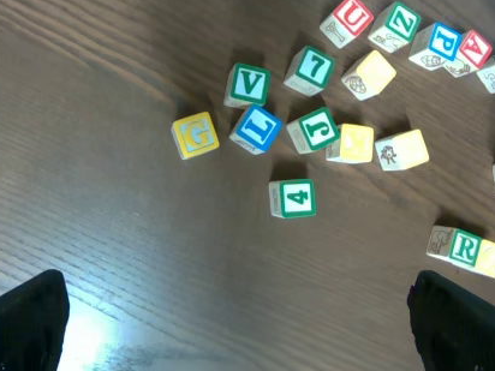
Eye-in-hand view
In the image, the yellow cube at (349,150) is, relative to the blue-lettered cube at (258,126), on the right.
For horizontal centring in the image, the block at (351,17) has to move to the left.
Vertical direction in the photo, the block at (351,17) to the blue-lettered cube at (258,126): down.
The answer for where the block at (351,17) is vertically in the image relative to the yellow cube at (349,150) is up.
